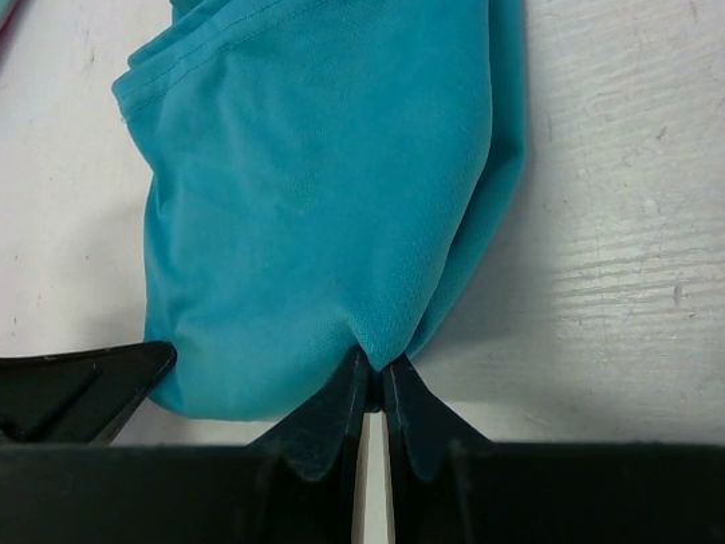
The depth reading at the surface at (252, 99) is 9.7 in.
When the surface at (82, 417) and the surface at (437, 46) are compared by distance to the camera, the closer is the surface at (437, 46).
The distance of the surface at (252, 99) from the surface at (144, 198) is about 4.8 in.
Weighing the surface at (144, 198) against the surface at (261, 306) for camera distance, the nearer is the surface at (261, 306).
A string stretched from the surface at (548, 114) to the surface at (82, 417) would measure 9.6 in.
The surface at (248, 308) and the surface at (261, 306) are 0.4 in apart.
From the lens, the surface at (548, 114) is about 7.2 in away.
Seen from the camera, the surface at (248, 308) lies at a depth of 9.2 in.
